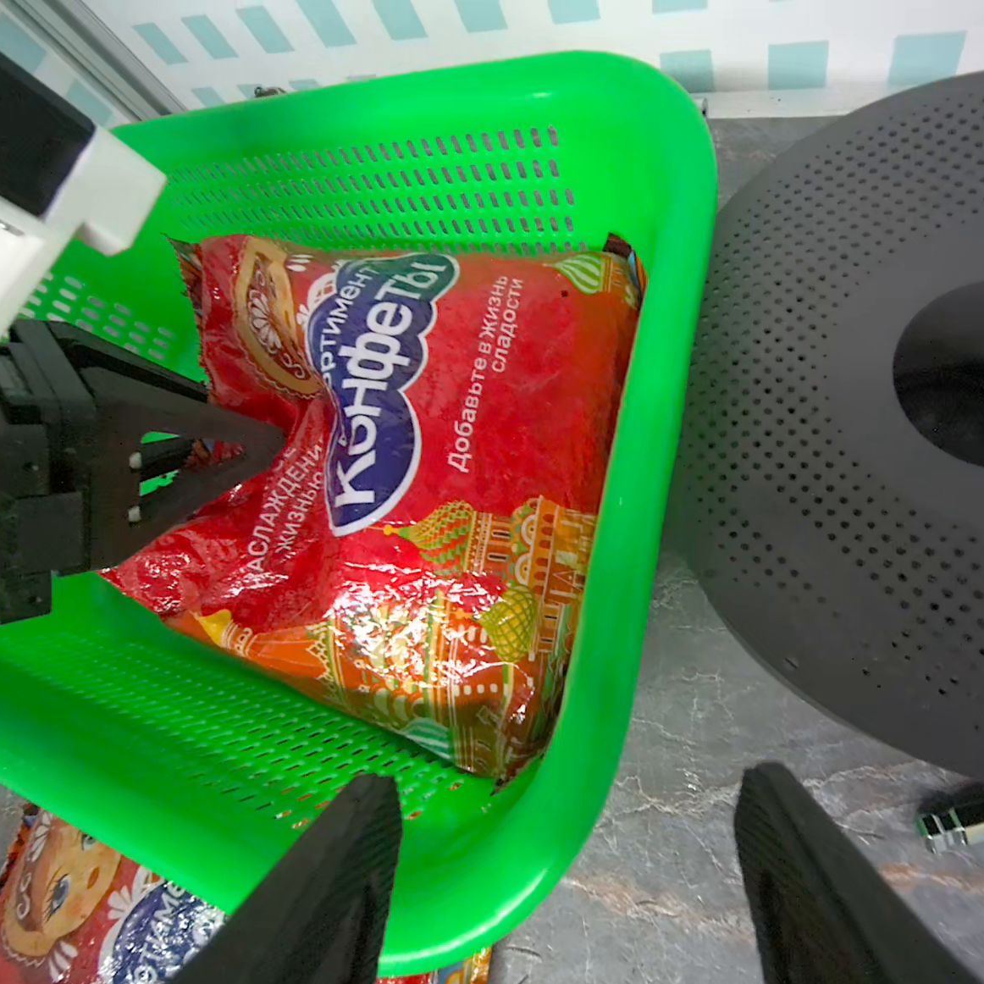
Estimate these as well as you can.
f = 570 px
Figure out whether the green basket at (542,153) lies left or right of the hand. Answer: Left, no doubt.
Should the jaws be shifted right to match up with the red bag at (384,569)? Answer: no
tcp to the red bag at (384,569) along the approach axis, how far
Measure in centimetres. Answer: Something like 11.5 cm.
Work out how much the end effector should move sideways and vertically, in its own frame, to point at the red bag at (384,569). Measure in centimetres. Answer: Move the gripper 6.9 cm left and 3.0 cm down.
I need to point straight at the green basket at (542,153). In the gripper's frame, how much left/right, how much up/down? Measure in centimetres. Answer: You'd move 1.2 cm left and 10.0 cm up.
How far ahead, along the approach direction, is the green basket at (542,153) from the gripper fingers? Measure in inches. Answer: About 7.8 in, forward only.
